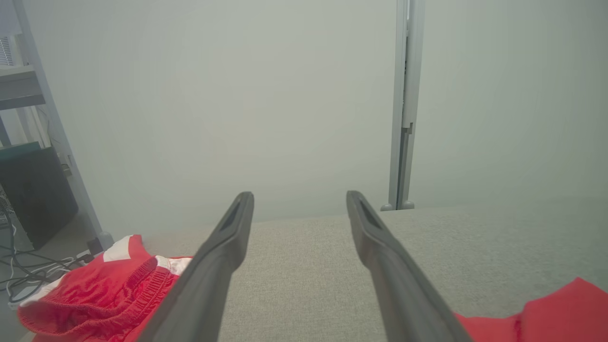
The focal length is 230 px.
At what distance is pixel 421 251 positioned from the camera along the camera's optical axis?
333mm

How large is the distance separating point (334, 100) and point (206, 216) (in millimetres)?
545

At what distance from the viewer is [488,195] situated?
2.599 ft

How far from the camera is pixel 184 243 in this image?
422 millimetres

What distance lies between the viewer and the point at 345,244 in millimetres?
371

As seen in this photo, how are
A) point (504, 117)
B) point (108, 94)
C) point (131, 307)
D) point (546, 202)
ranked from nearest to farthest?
point (131, 307), point (546, 202), point (108, 94), point (504, 117)

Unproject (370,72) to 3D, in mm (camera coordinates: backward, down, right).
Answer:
(-662, -265, 188)

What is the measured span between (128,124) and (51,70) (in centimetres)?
24.4

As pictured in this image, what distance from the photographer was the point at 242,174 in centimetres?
73.1

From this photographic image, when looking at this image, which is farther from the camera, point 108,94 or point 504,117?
point 504,117

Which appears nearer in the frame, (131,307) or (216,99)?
(131,307)

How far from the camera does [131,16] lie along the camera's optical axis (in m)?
0.58

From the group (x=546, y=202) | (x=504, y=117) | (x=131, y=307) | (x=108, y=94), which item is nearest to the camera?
(x=131, y=307)

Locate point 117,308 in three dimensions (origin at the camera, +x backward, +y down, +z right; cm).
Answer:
(-23.4, 14.9, -19.4)

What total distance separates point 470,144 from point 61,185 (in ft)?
7.23

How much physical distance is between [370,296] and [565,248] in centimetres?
29.8

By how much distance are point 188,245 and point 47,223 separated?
5.016ft

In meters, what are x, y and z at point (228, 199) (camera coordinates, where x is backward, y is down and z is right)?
(-0.753, 0.107, -0.241)

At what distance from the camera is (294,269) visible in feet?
1.06

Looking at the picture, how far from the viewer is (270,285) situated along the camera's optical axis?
11.73 inches

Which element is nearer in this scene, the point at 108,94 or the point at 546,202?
the point at 546,202

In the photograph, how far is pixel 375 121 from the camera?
27.74 inches

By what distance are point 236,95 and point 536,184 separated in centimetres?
103.8
